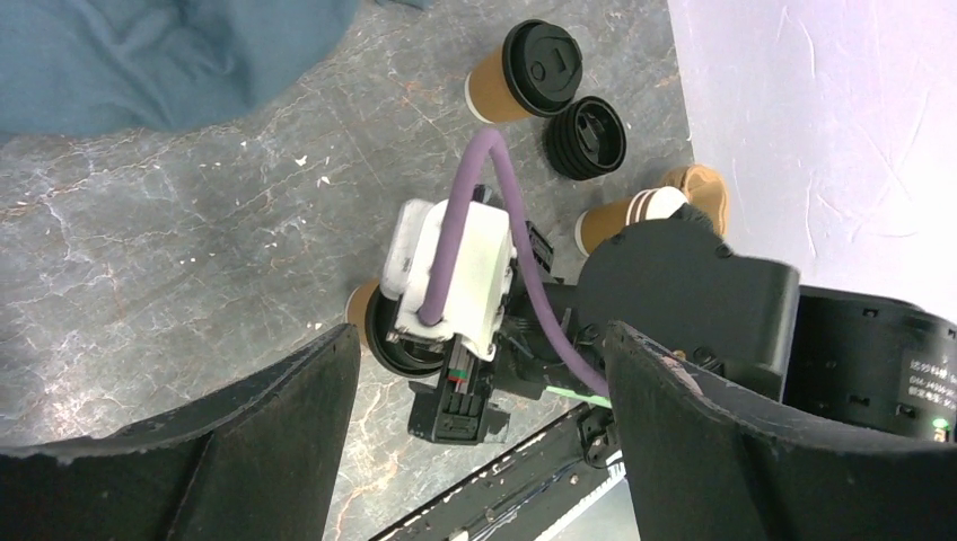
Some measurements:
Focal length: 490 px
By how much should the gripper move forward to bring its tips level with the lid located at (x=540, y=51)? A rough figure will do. about 35 cm
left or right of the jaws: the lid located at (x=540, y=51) right
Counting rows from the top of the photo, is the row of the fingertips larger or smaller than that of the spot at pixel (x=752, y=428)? smaller
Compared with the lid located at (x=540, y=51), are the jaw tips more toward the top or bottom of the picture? bottom
